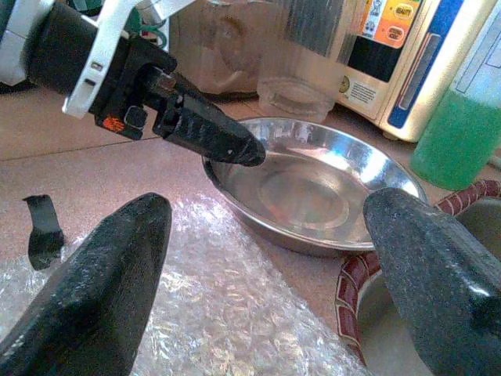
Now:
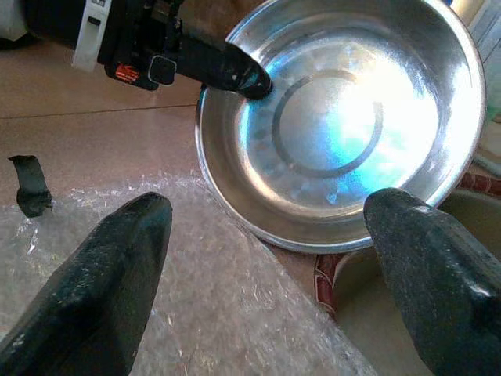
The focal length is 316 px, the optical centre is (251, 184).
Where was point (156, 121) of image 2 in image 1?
[166, 149]
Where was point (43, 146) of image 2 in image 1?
[56, 184]
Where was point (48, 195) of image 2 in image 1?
[61, 234]
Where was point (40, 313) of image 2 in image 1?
on the gripper
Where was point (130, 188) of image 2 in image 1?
hidden
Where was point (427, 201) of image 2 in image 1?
hidden
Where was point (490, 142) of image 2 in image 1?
out of view
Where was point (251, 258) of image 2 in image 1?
[266, 291]
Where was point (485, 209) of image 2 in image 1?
out of view
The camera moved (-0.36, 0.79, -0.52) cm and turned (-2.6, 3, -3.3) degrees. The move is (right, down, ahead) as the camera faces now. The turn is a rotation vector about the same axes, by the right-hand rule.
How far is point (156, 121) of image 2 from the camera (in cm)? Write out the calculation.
Same point in image 1: (166, 149)
Lens distortion: small
With the camera's turn undone = (166, 149) rotated by (2.6, -3, 3.3) degrees = (150, 128)
Parallax in y = 128 - 121 = 7 px, too small to triangulate
Estimated depth ≈ 28.0 cm
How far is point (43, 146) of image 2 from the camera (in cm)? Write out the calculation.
Same point in image 1: (56, 184)
Lens distortion: small
With the camera's turn undone = (56, 184) rotated by (2.6, -3, 3.3) degrees = (33, 157)
Parallax in y = 157 - 146 = 11 px
Pixels from centre = 157 - 184 = -27 px
Depth = (focal length × move down - pixels from centre × move ahead) / parallax = (316 × 0.79 - (-27) × (-0.52)) / 11 = (249.64 - 14.04) / 11 = 235.6 / 11 = 21.4 cm
